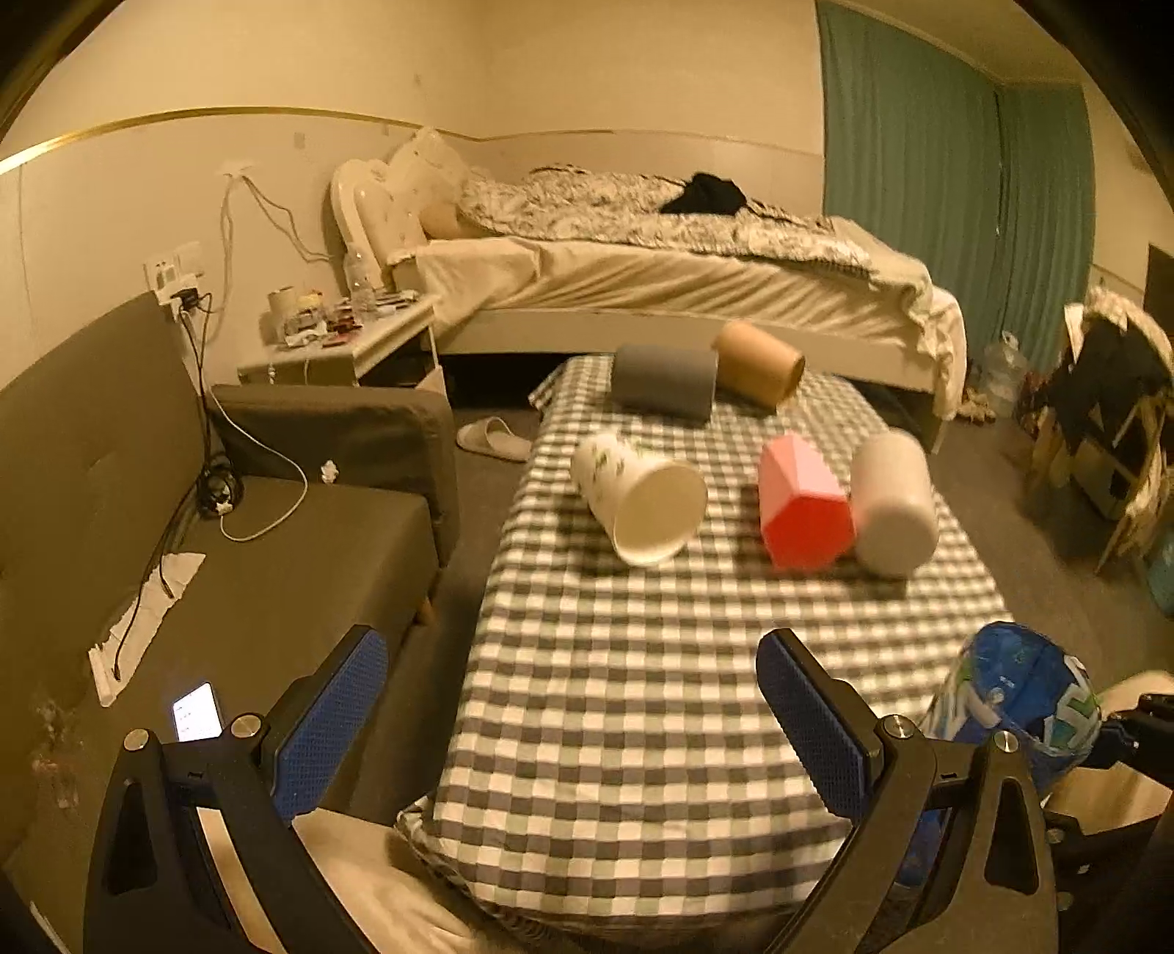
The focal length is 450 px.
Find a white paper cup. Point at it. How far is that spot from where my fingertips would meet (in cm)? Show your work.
Where the fingertips would meet: pixel (569, 620), depth ≈ 13.1 cm
White paper cup: pixel (650, 501), depth ≈ 27.2 cm
Forward = object depth − fingertip depth = 27.2 − 13.1 = 14.1 cm
Right of the fingertips ≈ 4.9 cm
Down from the fingertips ≈ -3.5 cm
Distance = √(forward² + right² + down²) = √(14.1² + 4.9² + (-3.5)²) = 15.3 cm
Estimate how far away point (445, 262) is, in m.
1.22
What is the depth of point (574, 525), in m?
0.32
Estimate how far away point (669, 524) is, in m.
0.29
